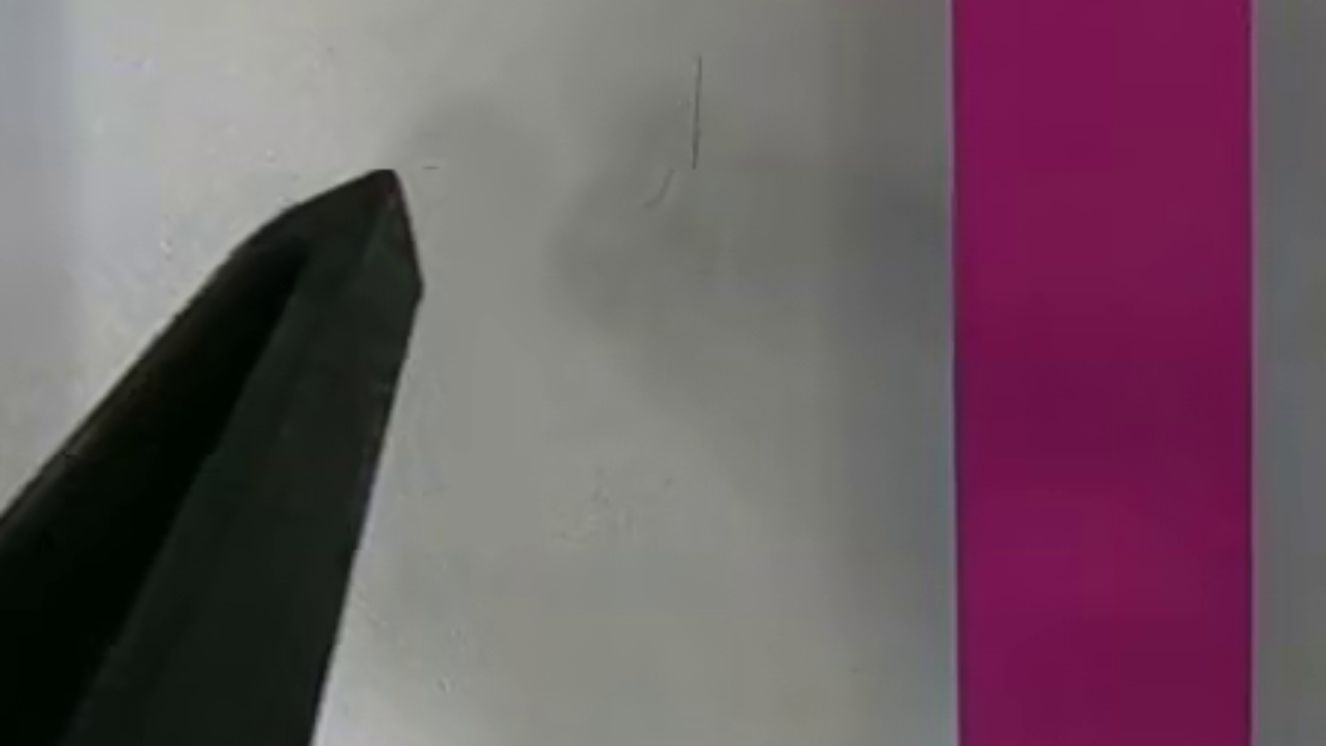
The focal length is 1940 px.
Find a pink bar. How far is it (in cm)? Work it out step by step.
Position in the image: (1104, 405)
Endpoints: (956, 430), (1253, 428)
Apparent size = √((1253 − 956)² + (430 − 428)²) = 297 px
Physical size ≈ 1.9 cm
Depth = focal length × physical size / apparent size = 1940 × 1.9 / 297 = 12.4 cm
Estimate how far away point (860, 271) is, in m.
0.138
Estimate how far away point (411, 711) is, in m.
0.141
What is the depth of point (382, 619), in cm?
14.0
